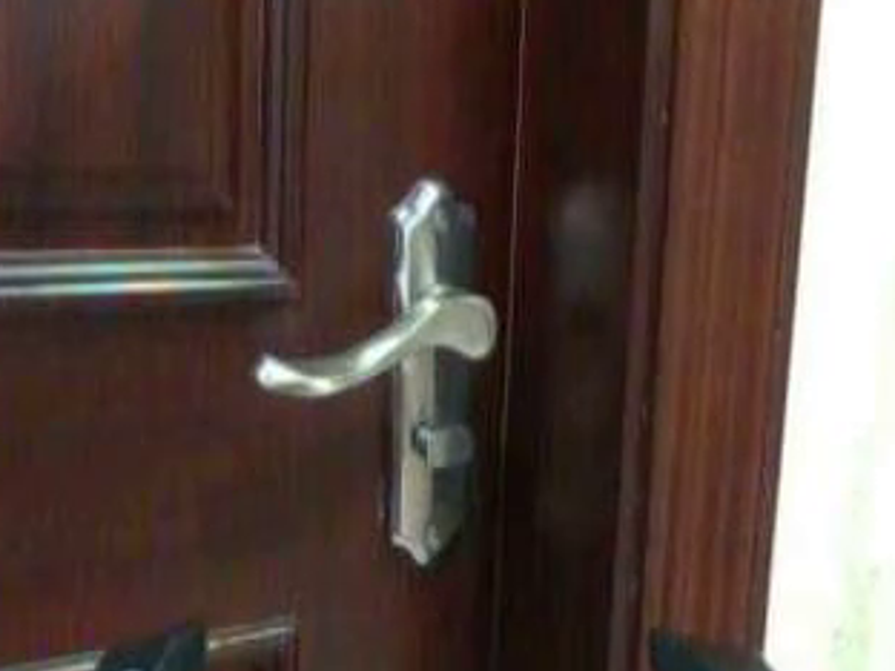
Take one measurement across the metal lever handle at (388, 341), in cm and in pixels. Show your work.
Physical size ≈ 12.2 cm
Endpoints: (255, 374), (495, 316)
Size in the image = √((495 - 255)² + (374 - 316)²) = 247 px
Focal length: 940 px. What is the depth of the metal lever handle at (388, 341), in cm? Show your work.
Depth = focal length × physical size / size in the image = 940 × 12.2 / 247 = 46.4 cm
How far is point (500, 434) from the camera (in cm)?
52.0
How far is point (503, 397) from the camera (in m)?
0.52
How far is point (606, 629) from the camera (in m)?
0.46
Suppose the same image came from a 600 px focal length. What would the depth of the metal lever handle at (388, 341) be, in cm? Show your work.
Depth = focal length × physical size / size in the image = 600 × 12.2 / 247 = 29.6 cm
